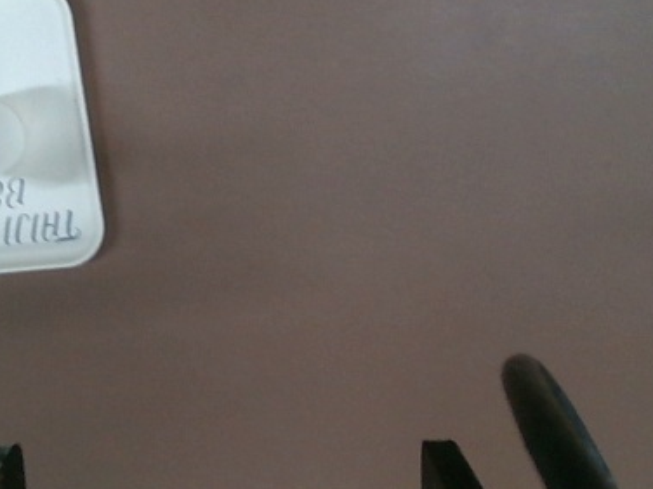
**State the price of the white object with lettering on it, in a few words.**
Can't tell from the photo.

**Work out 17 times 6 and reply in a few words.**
It is 102.

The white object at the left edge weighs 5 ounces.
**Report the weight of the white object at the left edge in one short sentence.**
The white object weighs 5 ounces.

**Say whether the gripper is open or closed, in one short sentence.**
The gripper appears to be open.

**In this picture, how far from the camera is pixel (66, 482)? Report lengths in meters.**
0.574 m

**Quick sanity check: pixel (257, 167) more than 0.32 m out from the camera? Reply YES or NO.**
YES

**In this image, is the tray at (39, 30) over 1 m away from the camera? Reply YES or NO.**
NO

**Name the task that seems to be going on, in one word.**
Unclear

